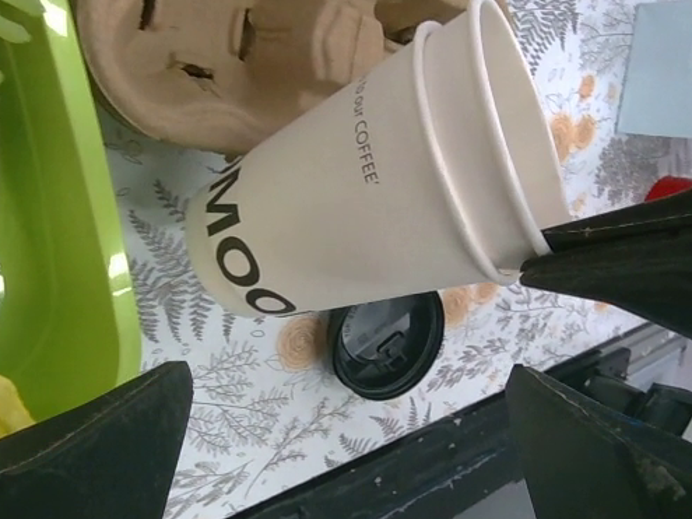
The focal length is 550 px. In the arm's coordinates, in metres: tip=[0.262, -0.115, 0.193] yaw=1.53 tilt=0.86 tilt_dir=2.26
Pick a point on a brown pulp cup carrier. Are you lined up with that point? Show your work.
Brown pulp cup carrier: at (207, 59)
Going straight down, the gripper lands at: (125, 254)
Error right in the picture ≈ 0.035 m
Error up in the picture ≈ 0.089 m
Picture right, in the arm's axes = (cos(yaw), sin(yaw)) = (cos(1.53), sin(1.53)) = (0.041, 0.999)
Picture up, in the arm's axes = (-sin(yaw), cos(yaw)) = (-0.999, 0.041)
Move = error right * picture right + error up * picture up = 0.035 * (0.041, 0.999) + 0.089 * (-0.999, 0.041) = (-0.087, 0.039) m
New position = tip + move = (0.262, -0.115) + (-0.087, 0.039) = (0.175, -0.076) m
Length of the move = sqrt((-0.087)^2 + 0.039^2) = 0.095 m
Lined up (within 0.02 m)? 0.095 >= 0.02, so no
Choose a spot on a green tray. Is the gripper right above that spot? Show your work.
Green tray: at (59, 332)
Going straight down, the gripper lands at: (125, 254)
Error right in the picture ≈ -0.040 m
Error up in the picture ≈ -0.026 m
Picture right, in the arm's axes = (cos(yaw), sin(yaw)) = (cos(1.53), sin(1.53)) = (0.041, 0.999)
Picture up, in the arm's axes = (-sin(yaw), cos(yaw)) = (-0.999, 0.041)
Move = error right * picture right + error up * picture up = -0.040 * (0.041, 0.999) + (-0.026) * (-0.999, 0.041) = (0.024, -0.041) m
New position = tip + move = (0.262, -0.115) + (0.024, -0.041) = (0.286, -0.156) m
Length of the move = sqrt(0.024^2 + (-0.041)^2) = 0.048 m
Lined up (within 0.02 m)? 0.048 >= 0.02, so no
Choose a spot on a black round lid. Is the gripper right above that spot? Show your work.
Black round lid: at (385, 343)
Going straight down, the gripper lands at: (125, 254)
Error right in the picture ≈ 0.161 m
Error up in the picture ≈ -0.087 m
Picture right, in the arm's axes = (cos(yaw), sin(yaw)) = (cos(1.53), sin(1.53)) = (0.041, 0.999)
Picture up, in the arm's axes = (-sin(yaw), cos(yaw)) = (-0.999, 0.041)
Move = error right * picture right + error up * picture up = 0.161 * (0.041, 0.999) + (-0.087) * (-0.999, 0.041) = (0.094, 0.157) m
New position = tip + move = (0.262, -0.115) + (0.094, 0.157) = (0.356, 0.042) m
Length of the move = sqrt(0.094^2 + 0.157^2) = 0.183 m
Lined up (within 0.02 m)? 0.183 >= 0.02, so no
